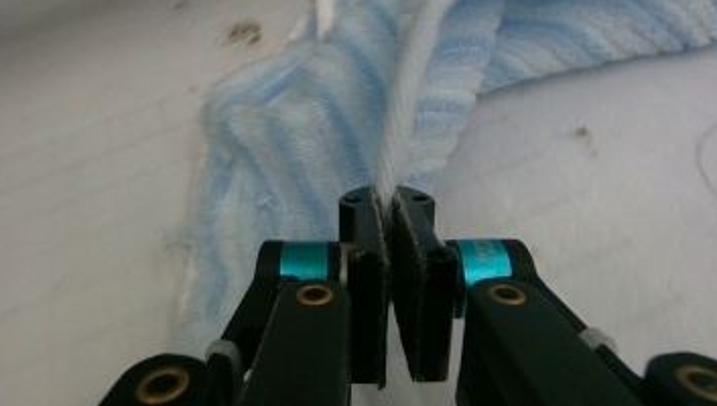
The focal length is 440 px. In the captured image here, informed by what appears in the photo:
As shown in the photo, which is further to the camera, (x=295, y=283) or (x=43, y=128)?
(x=43, y=128)

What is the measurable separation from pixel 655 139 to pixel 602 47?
0.142ft

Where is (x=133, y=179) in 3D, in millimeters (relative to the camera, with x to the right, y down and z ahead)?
(-87, -9, 166)

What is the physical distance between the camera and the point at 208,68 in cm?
20.4

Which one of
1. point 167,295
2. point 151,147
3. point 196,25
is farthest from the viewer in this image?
point 196,25

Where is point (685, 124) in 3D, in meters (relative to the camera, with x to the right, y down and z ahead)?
(0.111, -0.027, 0.155)

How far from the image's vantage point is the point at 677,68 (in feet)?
0.561

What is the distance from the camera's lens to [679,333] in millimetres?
115

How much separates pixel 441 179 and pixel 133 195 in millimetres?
113

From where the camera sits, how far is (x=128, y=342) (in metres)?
0.127

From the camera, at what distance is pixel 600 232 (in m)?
0.134

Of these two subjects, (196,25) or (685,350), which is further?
(196,25)

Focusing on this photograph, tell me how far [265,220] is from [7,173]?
0.414 feet

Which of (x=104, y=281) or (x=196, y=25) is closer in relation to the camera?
(x=104, y=281)

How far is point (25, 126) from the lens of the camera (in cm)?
19.3

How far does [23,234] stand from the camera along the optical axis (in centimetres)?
15.6

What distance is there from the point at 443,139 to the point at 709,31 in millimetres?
118

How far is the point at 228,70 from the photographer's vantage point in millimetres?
200

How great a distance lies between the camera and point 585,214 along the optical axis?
0.452ft

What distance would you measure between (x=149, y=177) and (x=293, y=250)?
11.0cm

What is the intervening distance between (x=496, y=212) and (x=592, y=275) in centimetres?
3.2

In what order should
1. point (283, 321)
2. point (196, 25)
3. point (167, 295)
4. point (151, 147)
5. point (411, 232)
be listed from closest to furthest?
1. point (283, 321)
2. point (411, 232)
3. point (167, 295)
4. point (151, 147)
5. point (196, 25)

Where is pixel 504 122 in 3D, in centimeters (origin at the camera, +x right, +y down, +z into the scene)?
(5.3, -2.9, 16.3)
